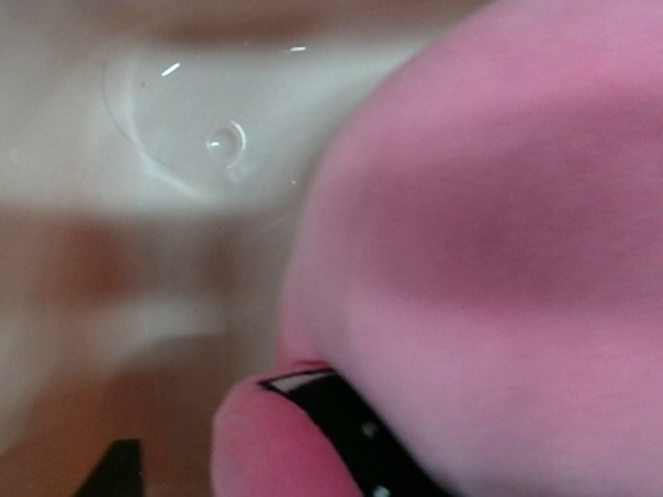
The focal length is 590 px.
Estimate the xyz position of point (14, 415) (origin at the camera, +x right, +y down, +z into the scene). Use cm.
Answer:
(-9.4, 4.9, 16.9)

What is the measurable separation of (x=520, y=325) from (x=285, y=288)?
0.058m

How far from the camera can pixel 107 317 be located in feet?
0.641

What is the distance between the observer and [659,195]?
0.104 meters

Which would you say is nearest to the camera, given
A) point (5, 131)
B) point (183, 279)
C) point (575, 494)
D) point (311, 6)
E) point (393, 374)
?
point (575, 494)

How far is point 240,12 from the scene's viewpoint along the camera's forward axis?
175 mm

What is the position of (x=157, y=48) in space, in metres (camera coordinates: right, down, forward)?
(-0.055, -0.063, 0.182)

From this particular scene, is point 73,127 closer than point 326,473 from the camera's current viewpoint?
No

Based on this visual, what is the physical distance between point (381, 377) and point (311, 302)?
25 mm

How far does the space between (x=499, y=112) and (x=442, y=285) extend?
0.120ft

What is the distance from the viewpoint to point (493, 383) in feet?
0.356

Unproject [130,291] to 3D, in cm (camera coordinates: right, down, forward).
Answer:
(-6.8, 1.5, 19.7)

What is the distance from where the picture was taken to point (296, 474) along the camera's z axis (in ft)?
0.365

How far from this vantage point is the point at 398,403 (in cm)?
11.8

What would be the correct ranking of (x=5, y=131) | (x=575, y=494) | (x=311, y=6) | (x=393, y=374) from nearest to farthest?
(x=575, y=494) → (x=393, y=374) → (x=5, y=131) → (x=311, y=6)

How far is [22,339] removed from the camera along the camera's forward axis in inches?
6.78

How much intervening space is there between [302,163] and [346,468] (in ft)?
0.342

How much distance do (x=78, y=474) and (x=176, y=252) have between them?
78 millimetres

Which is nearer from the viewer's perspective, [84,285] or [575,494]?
[575,494]

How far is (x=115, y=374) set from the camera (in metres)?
0.198

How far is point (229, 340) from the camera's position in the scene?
201 mm

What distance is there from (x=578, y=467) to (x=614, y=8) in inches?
3.31

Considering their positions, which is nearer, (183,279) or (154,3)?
(154,3)
